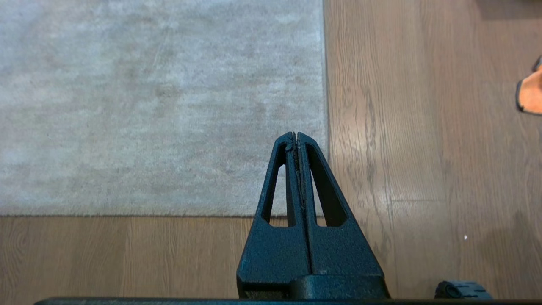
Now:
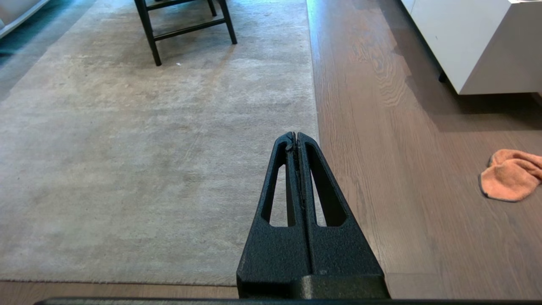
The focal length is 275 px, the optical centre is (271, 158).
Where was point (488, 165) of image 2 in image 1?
[535, 69]
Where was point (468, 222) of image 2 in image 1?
[492, 142]
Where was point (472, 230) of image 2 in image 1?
[494, 151]
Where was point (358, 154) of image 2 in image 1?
[371, 55]
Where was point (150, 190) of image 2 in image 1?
[118, 109]
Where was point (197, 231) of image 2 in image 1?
[180, 157]
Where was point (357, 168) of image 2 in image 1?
[369, 75]
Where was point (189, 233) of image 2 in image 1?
[171, 160]
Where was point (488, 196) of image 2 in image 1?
[523, 110]
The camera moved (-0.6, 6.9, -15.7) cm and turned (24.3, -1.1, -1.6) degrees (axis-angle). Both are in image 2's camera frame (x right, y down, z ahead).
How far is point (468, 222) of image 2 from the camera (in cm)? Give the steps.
Same point in image 1: (492, 142)
Lens distortion: small
Corrected for the turn = (492, 142) rotated by (-24.3, 1.1, 1.6) degrees = (517, 271)
Shift in x = 517 − 468 = 49 px
Pixels from centre = 517 − 271 = 246 px
Depth = (focal length × move right − pixels from centre × move ahead) / shift = (275 × (-0.6) − 246 × (-15.7)) / 49 = (-165 − (-3862.2)) / 49 = 3697.2 / 49 = 75.5 cm
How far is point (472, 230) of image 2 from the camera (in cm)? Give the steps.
Same point in image 1: (494, 151)
Lens distortion: small
Corrected for the turn = (494, 151) rotated by (-24.3, 1.1, 1.6) degrees = (522, 282)
Shift in y = 282 − 230 = 52 px
Pixels from centre = 282 − 158 = 124 px
Depth = (focal length × move down − pixels from centre × move ahead) / shift = (275 × 6.9 − 124 × (-15.7)) / 52 = (1897.5 − (-1946.8)) / 52 = 3844.3 / 52 = 73.9 cm
